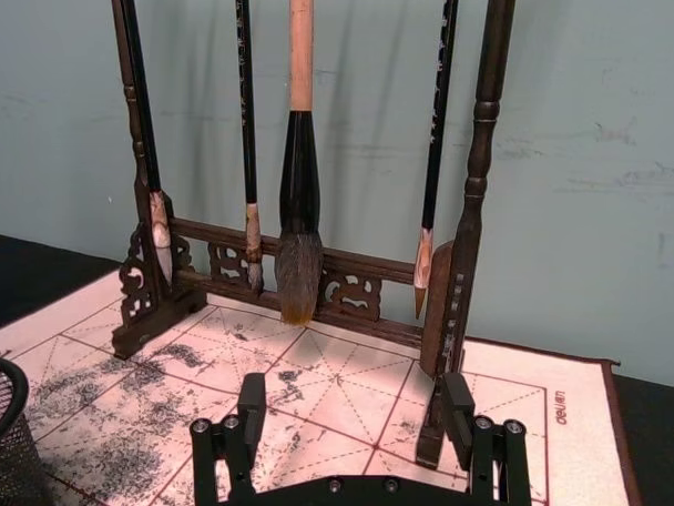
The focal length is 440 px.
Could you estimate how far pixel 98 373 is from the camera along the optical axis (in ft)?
1.104

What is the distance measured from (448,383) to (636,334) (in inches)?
10.54

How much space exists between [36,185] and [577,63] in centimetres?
59.9

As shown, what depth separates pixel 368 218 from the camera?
390mm

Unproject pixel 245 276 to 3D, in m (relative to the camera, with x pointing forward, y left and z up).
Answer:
(0.336, 0.070, -0.018)

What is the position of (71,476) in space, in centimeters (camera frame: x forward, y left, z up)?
(25.2, 15.5, -13.0)

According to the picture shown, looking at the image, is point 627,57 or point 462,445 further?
point 627,57

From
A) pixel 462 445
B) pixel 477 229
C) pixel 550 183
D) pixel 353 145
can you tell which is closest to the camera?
pixel 462 445

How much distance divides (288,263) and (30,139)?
1.448 ft

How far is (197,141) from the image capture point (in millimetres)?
430

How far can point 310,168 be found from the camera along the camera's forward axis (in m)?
0.260

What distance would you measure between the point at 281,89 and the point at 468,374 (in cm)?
28.3

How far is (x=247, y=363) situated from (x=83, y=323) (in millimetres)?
173

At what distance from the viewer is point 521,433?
132mm

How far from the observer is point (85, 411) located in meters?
0.300

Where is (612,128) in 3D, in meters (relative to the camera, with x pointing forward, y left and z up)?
(0.300, -0.190, 0.086)

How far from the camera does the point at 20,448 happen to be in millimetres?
182

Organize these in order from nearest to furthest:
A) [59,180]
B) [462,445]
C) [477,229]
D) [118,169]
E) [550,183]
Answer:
[462,445] < [477,229] < [550,183] < [118,169] < [59,180]

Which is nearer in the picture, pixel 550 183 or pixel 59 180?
pixel 550 183

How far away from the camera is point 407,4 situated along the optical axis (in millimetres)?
318

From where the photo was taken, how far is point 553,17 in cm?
28.9

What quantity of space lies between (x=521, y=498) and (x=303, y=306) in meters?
0.192
